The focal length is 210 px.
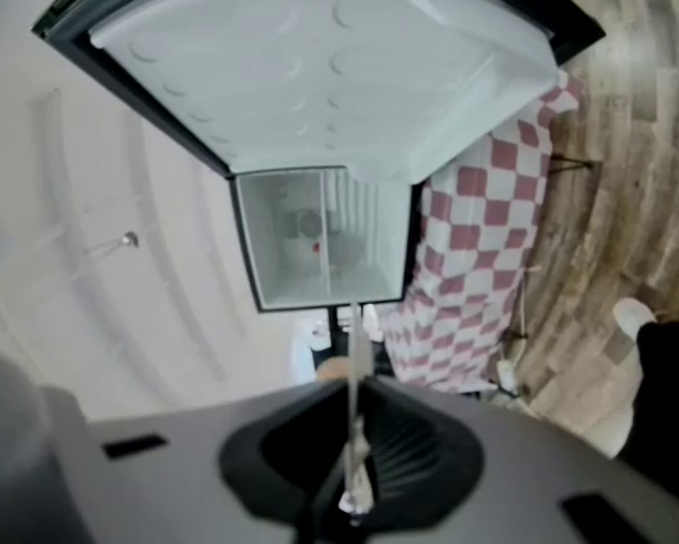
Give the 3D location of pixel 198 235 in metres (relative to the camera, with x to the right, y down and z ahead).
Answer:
(-2.531, -0.669, 3.393)

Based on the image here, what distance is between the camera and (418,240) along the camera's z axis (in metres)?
0.55

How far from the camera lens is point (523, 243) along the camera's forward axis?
453 millimetres

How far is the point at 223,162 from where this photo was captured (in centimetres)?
34.4

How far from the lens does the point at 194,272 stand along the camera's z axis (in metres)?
3.46

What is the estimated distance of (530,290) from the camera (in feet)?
2.62

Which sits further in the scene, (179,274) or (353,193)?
(179,274)

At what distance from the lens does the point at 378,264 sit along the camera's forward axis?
780mm

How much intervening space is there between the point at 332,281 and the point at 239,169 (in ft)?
1.45

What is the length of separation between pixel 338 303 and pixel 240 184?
15.79 inches

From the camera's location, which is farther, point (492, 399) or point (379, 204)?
point (492, 399)

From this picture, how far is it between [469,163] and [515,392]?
1.24m

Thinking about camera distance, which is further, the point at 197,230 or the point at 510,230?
the point at 197,230

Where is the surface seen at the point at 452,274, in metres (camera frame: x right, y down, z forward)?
(0.279, 0.004, 0.476)

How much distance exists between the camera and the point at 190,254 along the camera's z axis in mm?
3361

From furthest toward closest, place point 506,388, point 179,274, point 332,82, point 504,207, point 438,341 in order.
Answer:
point 179,274, point 506,388, point 438,341, point 504,207, point 332,82

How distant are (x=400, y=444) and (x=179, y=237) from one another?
420.4cm

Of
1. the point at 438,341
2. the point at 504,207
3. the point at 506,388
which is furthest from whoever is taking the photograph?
the point at 506,388

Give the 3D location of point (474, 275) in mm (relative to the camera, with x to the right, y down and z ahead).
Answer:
(353, 8, 486)

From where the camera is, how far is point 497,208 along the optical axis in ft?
1.33

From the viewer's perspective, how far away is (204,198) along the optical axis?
10.518 feet

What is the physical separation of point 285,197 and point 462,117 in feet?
1.83

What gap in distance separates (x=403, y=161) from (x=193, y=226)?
404.5 cm
